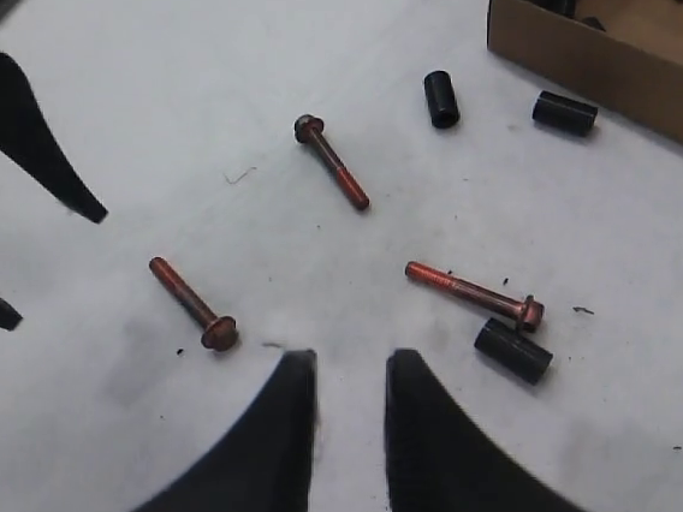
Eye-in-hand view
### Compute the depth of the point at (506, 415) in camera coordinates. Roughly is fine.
Roughly 29 cm.

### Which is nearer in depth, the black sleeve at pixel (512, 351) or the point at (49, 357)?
The black sleeve at pixel (512, 351).

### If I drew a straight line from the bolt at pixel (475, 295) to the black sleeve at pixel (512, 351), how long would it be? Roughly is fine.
Roughly 4 cm.

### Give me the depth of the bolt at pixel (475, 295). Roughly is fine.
Roughly 31 cm.

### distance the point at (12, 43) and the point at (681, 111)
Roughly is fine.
Roughly 47 cm.

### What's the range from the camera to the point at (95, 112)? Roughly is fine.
Roughly 41 cm.

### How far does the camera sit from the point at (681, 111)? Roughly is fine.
Roughly 33 cm.

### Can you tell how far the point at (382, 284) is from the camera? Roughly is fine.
Roughly 33 cm.

